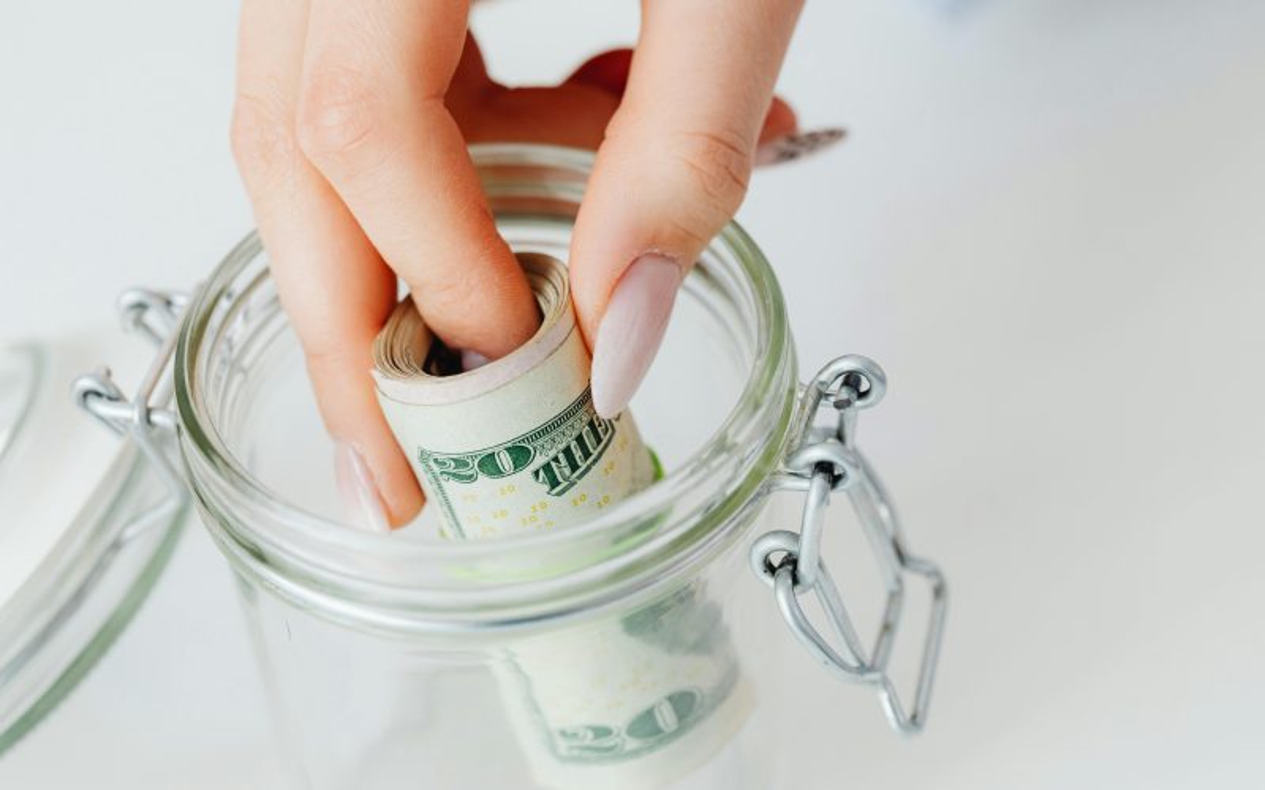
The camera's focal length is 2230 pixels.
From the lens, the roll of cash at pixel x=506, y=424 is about 31.9 cm away.
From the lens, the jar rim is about 31.6 cm away.
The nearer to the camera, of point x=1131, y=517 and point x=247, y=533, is point x=247, y=533.
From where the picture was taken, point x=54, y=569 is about 37.9 cm away.
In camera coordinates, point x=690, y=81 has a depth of 33.6 cm.
